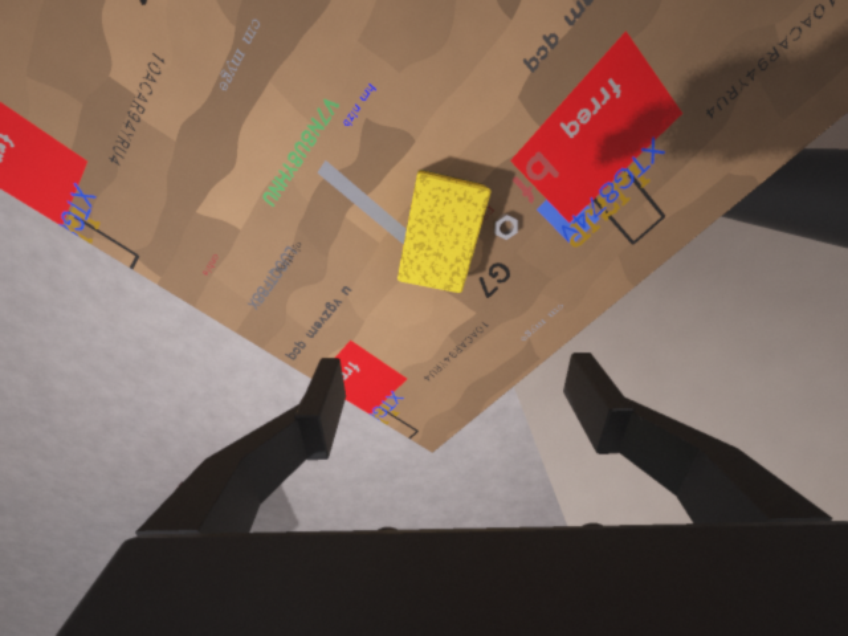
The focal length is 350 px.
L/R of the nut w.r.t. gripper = Right
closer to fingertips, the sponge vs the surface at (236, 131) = The sponge
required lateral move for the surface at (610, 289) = Right
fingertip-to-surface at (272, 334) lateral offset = Left: 17.1 centimetres
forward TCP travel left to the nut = 21.9 centimetres
